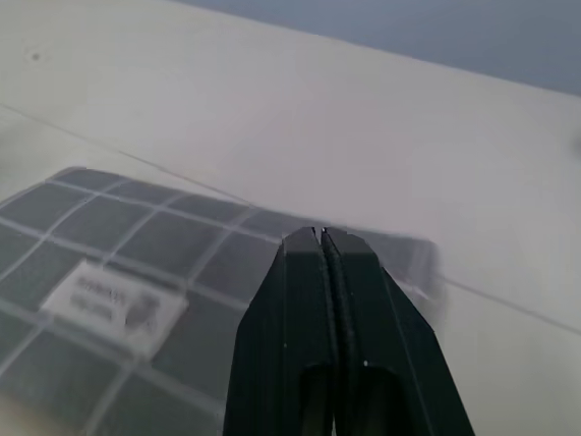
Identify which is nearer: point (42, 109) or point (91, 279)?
point (91, 279)

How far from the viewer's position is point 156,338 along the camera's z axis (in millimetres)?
144

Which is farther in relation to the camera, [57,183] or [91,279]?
[57,183]

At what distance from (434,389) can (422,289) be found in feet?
0.525

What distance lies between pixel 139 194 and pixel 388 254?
144mm

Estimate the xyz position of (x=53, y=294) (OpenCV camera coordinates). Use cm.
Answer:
(-9.7, 3.2, 16.0)

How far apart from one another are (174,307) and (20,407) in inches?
2.34

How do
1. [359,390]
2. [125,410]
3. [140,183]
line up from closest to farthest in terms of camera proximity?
1. [359,390]
2. [125,410]
3. [140,183]

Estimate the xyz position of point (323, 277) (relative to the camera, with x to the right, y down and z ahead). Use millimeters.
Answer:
(6, 11, 73)

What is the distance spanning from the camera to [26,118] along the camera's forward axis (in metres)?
0.336

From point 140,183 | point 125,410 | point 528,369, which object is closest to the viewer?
point 125,410

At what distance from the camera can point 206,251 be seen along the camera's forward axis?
17.9 centimetres

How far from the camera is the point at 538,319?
20.9 centimetres

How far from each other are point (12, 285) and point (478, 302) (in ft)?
0.729

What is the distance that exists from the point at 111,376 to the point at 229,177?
0.575 ft

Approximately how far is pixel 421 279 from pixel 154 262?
0.136m

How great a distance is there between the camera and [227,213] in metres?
0.213

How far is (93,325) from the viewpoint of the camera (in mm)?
148

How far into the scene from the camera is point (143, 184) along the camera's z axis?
0.260 meters

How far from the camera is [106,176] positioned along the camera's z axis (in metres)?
0.264

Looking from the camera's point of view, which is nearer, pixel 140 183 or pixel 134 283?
pixel 134 283

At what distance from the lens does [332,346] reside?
6.1cm

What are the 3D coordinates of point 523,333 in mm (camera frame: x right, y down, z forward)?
(115, 57, 200)
